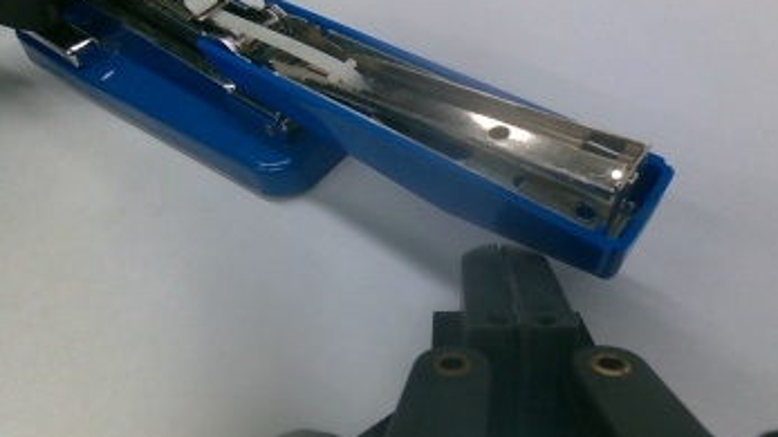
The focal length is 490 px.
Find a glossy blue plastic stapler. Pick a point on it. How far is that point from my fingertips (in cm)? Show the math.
Where the fingertips would meet: at (495, 283), depth ≈ 11.2 cm
Glossy blue plastic stapler: at (270, 90), depth ≈ 11.6 cm
Ahead = object depth − fingertip depth = 11.6 − 11.2 = 0.4 cm
Right of the fingertips ≈ -5.3 cm
Down from the fingertips ≈ -4.6 cm
Total distance = √(ahead² + right² + down²) = √(0.4² + (-5.3)² + (-4.6)²) = 7.0 cm
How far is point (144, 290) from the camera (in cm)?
11.9
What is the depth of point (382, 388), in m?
0.105
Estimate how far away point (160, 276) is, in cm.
12.1
